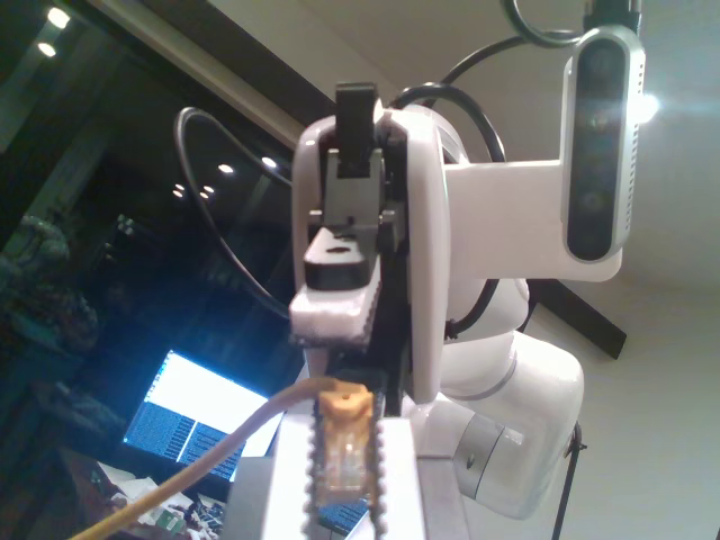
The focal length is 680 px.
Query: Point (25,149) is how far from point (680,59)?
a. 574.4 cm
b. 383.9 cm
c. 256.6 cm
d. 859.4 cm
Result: c
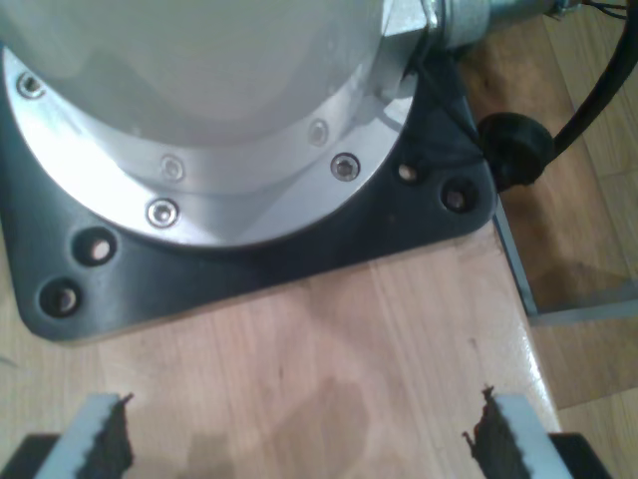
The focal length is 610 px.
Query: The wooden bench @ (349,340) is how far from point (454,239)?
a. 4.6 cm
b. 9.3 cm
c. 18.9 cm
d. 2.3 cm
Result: a
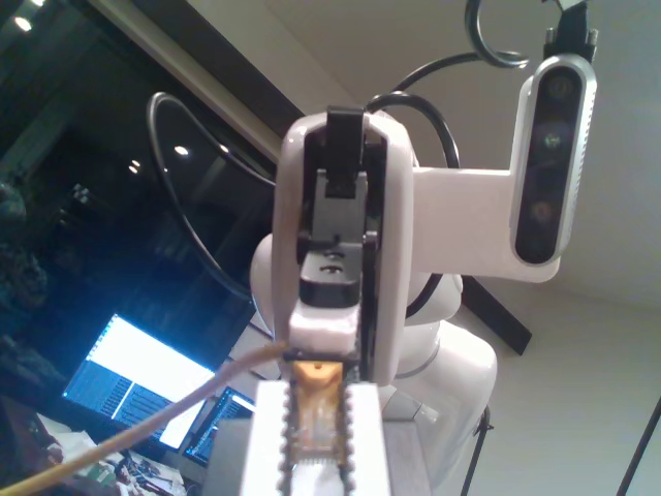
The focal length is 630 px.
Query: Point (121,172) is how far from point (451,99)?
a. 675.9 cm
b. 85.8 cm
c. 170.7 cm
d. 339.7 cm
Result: c
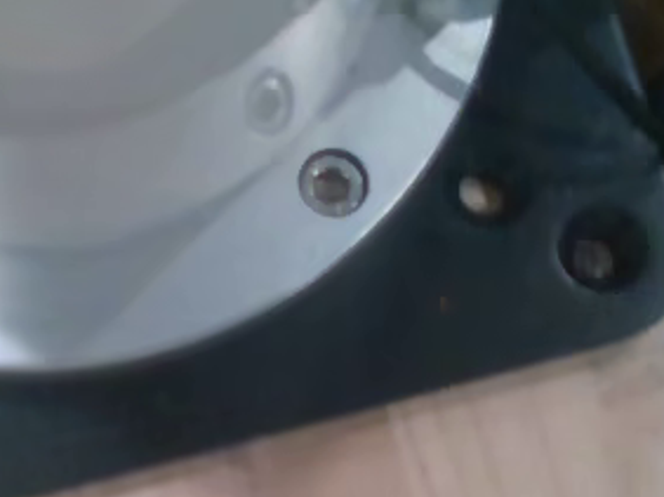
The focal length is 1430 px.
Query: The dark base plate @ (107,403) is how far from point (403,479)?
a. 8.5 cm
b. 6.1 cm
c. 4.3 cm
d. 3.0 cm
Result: c
